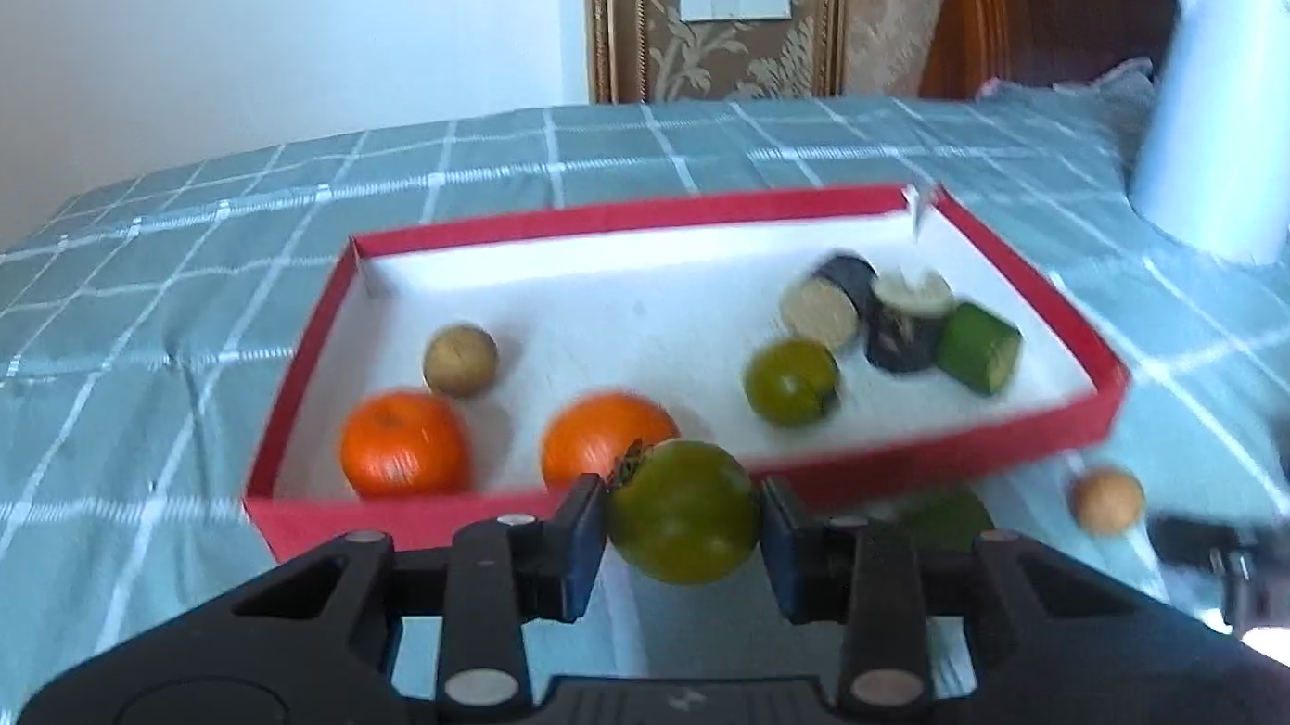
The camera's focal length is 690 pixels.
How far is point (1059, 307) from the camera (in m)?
0.271
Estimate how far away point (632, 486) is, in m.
0.140
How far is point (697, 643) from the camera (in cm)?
17.7
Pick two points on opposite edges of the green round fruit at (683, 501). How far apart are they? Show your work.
Physical size ≈ 3.1 cm
Edges: (683, 439), (683, 584)
Size in pixels = 584 - 439 = 145 px
